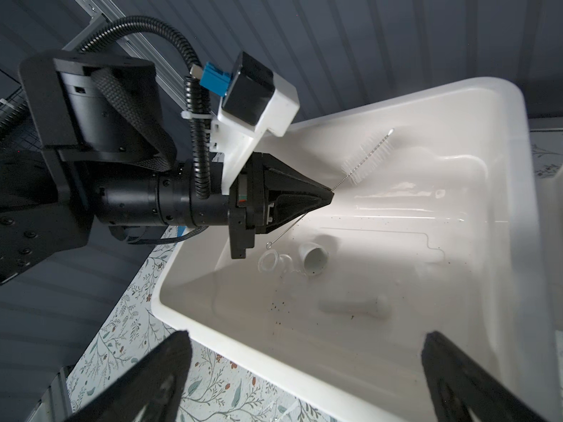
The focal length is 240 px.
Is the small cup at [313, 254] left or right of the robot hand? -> right
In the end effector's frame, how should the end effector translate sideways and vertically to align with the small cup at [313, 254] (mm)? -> right: 13 / down: 130
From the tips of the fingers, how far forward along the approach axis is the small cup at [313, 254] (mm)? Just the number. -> 226
